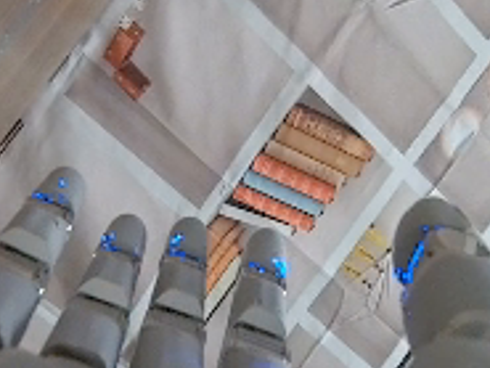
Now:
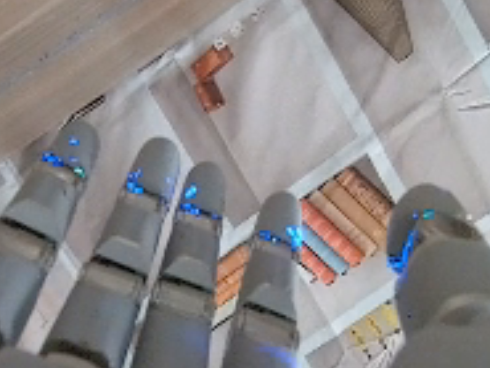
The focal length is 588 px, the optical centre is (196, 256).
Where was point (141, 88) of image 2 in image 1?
[58, 98]
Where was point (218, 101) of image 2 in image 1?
[143, 84]
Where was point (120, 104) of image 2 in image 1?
[41, 122]
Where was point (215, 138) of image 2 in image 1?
[151, 122]
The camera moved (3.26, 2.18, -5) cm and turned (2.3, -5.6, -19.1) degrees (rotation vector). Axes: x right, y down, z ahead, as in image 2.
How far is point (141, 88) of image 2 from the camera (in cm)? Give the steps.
In image 1: (58, 98)
Lens distortion: small, but non-square pixels can throw off triangulation
Estimated depth ≈ 68.0 cm
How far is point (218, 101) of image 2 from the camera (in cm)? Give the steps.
In image 1: (143, 84)
Lens distortion: small, but non-square pixels can throw off triangulation
Estimated depth ≈ 68.1 cm
